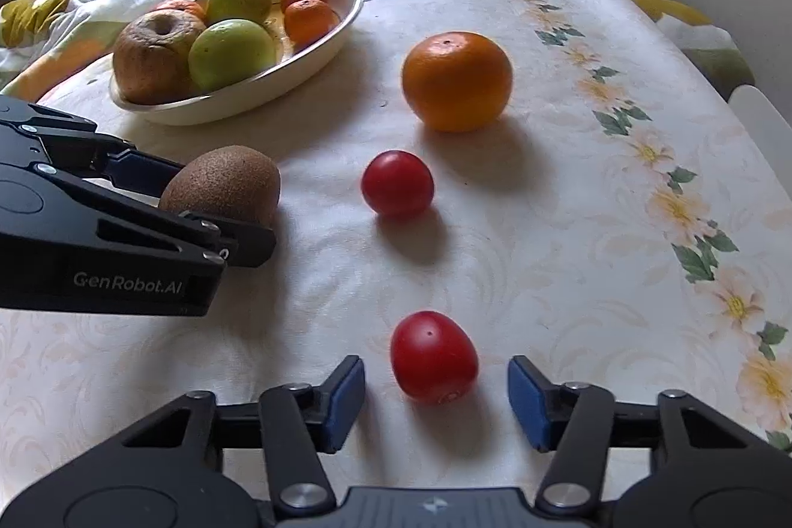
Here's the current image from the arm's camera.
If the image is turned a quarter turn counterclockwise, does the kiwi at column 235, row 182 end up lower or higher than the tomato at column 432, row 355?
Lower.
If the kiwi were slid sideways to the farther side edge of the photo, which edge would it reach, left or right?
Right.
